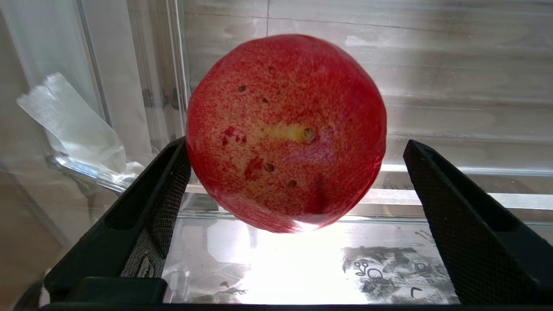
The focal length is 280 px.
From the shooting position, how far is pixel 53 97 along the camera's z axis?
0.342 ft
